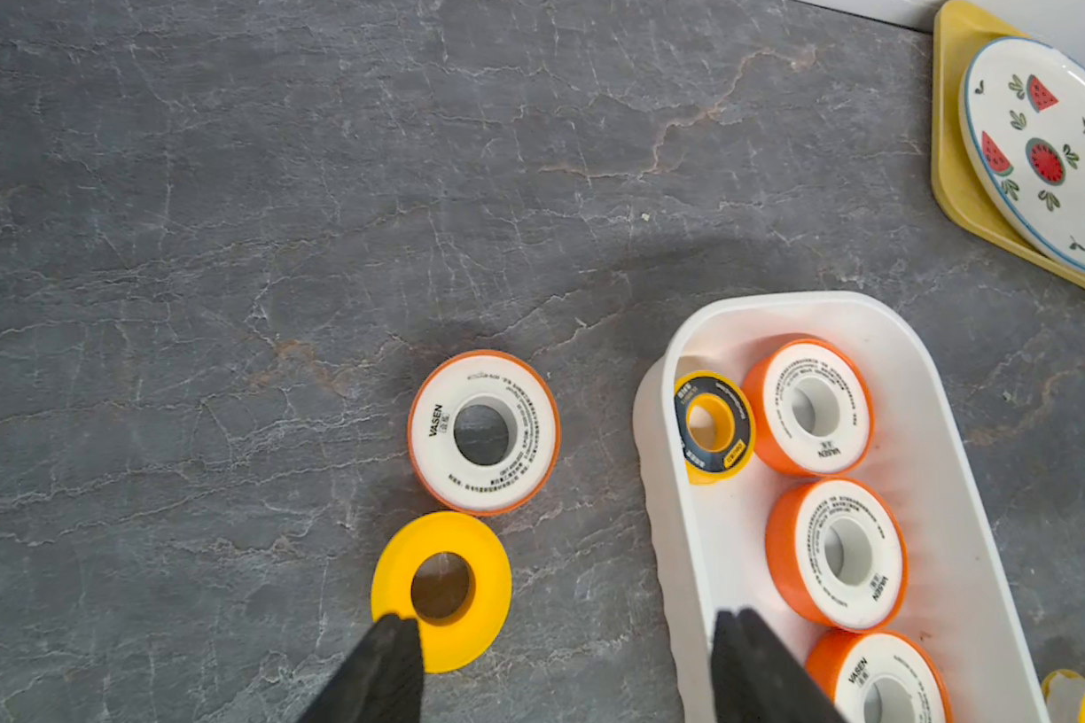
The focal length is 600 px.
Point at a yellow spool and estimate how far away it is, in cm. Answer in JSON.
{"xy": [461, 634], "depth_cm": 24.6}
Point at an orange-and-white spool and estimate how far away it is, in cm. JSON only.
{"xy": [804, 387], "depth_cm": 34.5}
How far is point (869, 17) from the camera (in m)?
0.529
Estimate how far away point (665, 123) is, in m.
0.397
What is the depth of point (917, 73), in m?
0.494
